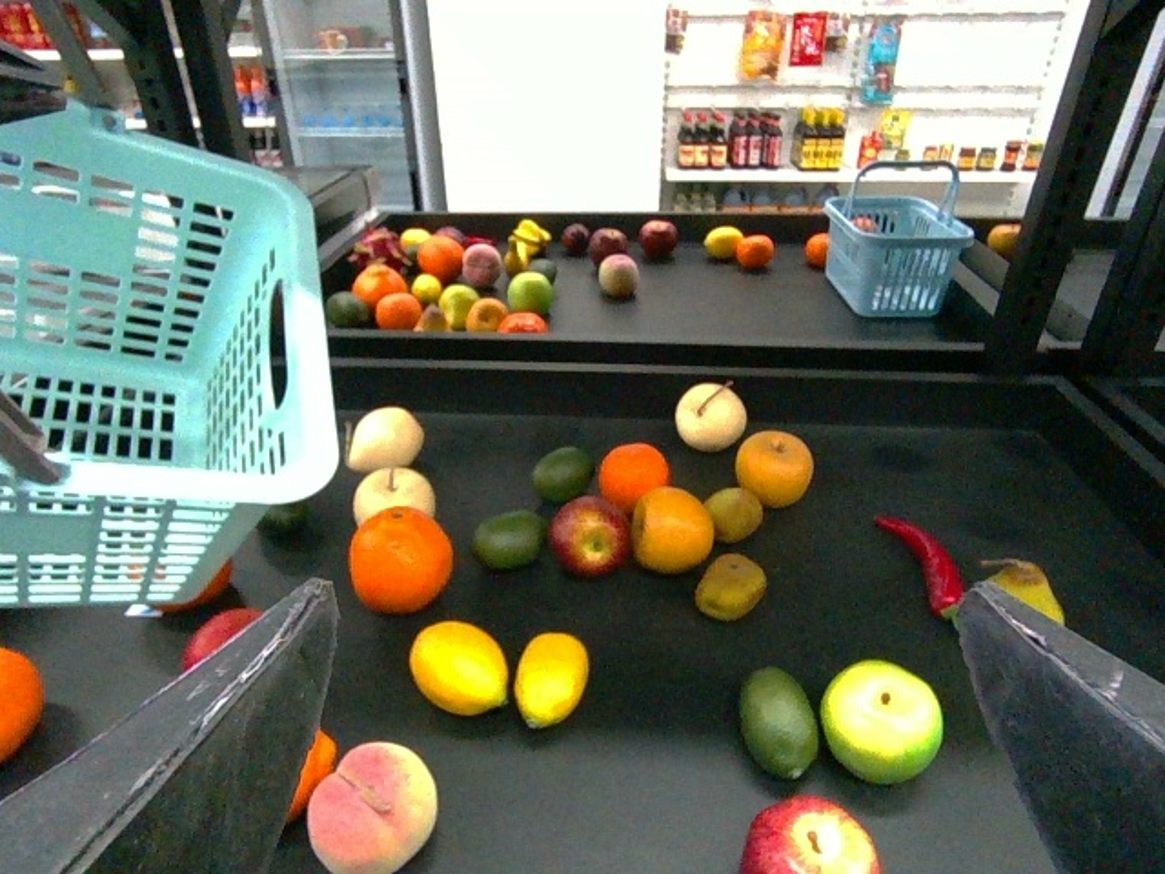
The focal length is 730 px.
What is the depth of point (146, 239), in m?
0.546
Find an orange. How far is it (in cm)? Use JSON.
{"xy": [403, 559], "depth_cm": 65.9}
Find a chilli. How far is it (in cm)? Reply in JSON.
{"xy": [940, 570], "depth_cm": 71.9}
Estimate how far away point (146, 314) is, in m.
0.587
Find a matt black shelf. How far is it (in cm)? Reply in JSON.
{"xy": [638, 785], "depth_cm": 54.4}
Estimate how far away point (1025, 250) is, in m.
0.974
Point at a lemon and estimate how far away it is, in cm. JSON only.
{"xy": [550, 680], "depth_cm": 57.7}
